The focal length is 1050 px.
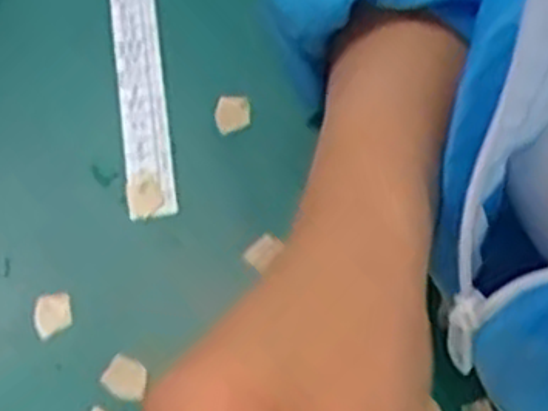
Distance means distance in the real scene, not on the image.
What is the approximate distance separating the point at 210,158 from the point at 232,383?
19.9 centimetres

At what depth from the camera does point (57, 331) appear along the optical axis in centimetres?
39.8

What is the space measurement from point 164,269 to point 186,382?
16.4 centimetres

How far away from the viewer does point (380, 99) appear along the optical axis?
0.318m

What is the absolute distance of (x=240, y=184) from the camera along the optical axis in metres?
0.429

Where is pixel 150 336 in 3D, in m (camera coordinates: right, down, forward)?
(-0.047, 0.050, 0.399)

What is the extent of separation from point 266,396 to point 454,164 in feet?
0.332

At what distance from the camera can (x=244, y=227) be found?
1.380ft

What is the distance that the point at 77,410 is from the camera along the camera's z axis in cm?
38.4

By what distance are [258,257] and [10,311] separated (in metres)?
0.100

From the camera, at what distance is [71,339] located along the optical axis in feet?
1.302

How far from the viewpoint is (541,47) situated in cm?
23.8

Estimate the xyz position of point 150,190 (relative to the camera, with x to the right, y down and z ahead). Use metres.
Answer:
(-0.050, -0.006, 0.425)

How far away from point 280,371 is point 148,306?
16.6 cm

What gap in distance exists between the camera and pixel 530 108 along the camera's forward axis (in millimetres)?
250

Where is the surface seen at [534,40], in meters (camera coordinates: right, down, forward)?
(0.058, -0.037, 0.236)

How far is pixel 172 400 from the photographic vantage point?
0.246 meters
